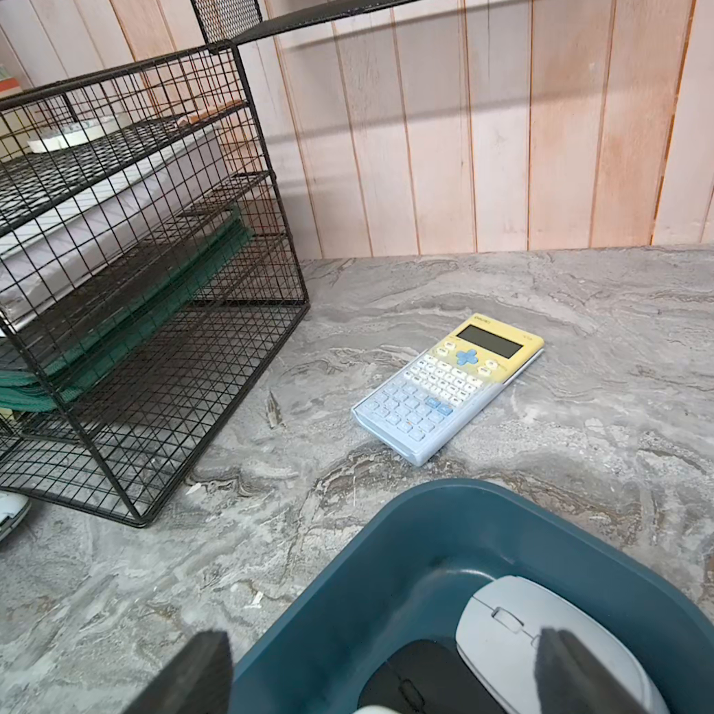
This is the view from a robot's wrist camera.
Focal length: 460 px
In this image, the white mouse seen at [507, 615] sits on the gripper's right.
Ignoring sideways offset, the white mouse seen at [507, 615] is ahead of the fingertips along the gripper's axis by 10.1 cm.
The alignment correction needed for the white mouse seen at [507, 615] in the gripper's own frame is 6.0 cm to the right and 11.4 cm down.
